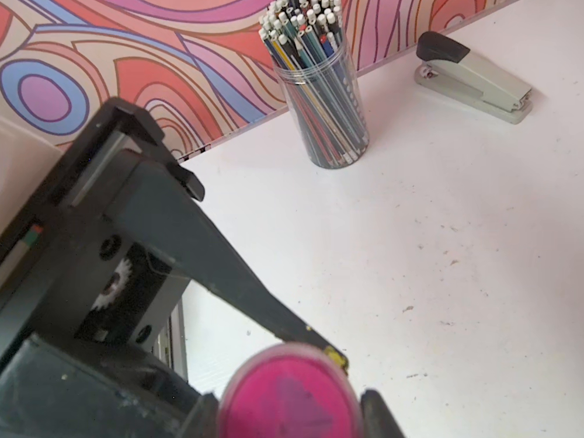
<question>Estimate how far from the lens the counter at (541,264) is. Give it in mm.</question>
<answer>366 mm</answer>
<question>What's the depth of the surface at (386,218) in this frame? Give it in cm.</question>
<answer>44.1 cm</answer>
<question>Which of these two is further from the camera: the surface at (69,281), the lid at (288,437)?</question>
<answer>the surface at (69,281)</answer>
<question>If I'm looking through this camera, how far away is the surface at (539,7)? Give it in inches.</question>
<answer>20.9 in</answer>
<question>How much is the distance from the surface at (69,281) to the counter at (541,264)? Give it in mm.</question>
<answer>388 mm</answer>
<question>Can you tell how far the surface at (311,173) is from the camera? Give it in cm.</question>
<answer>50.9 cm</answer>
